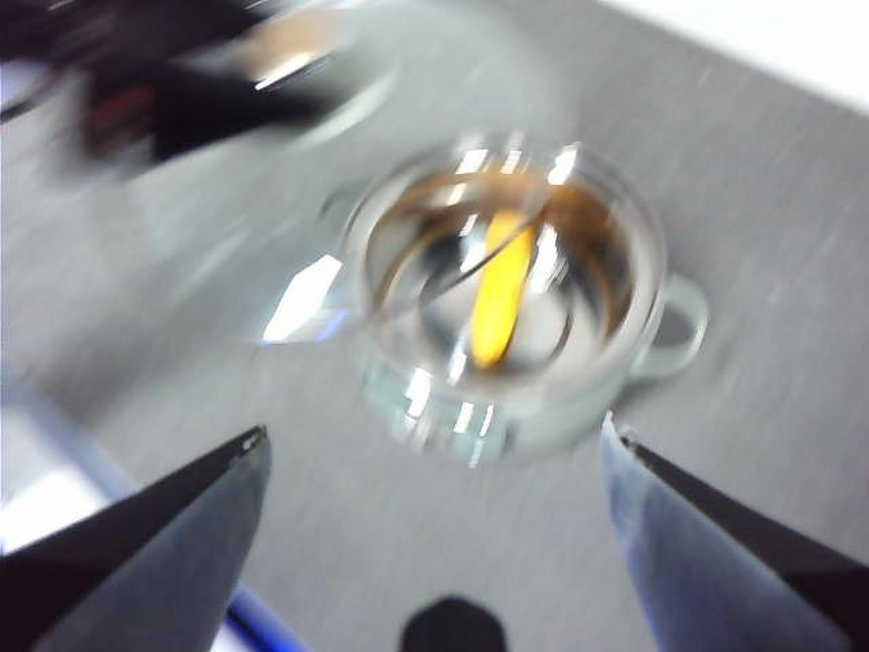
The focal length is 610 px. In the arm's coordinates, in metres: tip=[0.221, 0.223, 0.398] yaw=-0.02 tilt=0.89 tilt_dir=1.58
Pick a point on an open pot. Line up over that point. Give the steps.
Open pot: pixel (516, 307)
Where the gripper would land: (456, 607)
Error right in the picture ≈ 0.049 m
Error up in the picture ≈ 0.215 m
Picture right, in the arm's axes = (cos(yaw), sin(yaw)) = (cos(-0.02), sin(-0.02)) = (1.000, -0.020)
Picture up, in the arm's axes = (-sin(yaw), cos(yaw)) = (0.020, 1.000)
Move = error right × picture right + error up × picture up = 0.049 × (1.000, -0.020) + 0.215 × (0.020, 1.000) = (0.053, 0.214) m
New position = tip + move = (0.221, 0.223) + (0.053, 0.214) = (0.274, 0.437) m
Distance to move = √(0.053² + 0.214²) = 0.220 m
Lined up already (within 0.02 m)? 0.220 ≥ 0.02, so no
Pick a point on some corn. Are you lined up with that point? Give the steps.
Corn: pixel (498, 287)
Where the gripper would land: (456, 607)
Error right in the picture ≈ 0.034 m
Error up in the picture ≈ 0.225 m
Picture right, in the arm's axes = (cos(yaw), sin(yaw)) = (cos(-0.02), sin(-0.02)) = (1.000, -0.020)
Picture up, in the arm's axes = (-sin(yaw), cos(yaw)) = (0.020, 1.000)
Move = error right × picture right + error up × picture up = 0.034 × (1.000, -0.020) + 0.225 × (0.020, 1.000) = (0.039, 0.224) m
New position = tip + move = (0.221, 0.223) + (0.039, 0.224) = (0.260, 0.447) m
Distance to move = √(0.039² + 0.224²) = 0.227 m
Lined up (within 0.02 m)? 0.227 ≥ 0.02, so no
